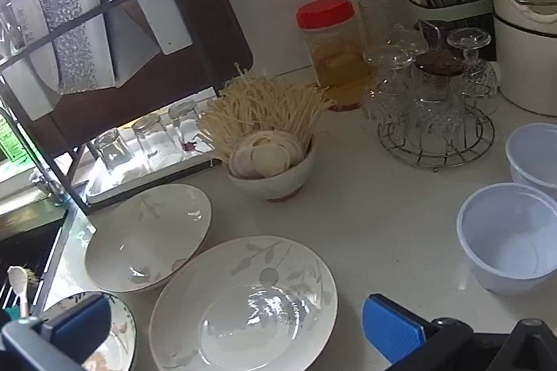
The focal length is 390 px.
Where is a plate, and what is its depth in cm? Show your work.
Location: (247, 315)
Endpoints: (158, 366), (329, 271)
Span in the image = √((329 − 158)² + (366 − 271)²) = 196 px
Physical span ≈ 18.3 cm
Distance = focal length × physical span / span in the image = 390 × 18.3 / 196 = 36.4 cm
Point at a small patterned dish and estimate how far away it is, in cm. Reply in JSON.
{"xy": [112, 362], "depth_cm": 38.4}
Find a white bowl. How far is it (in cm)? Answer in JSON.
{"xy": [515, 236], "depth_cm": 33.4}
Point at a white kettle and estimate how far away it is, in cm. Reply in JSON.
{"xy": [544, 13], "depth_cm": 34.0}
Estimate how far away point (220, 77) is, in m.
0.589
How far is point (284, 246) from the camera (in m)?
0.399
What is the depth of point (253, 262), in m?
0.417
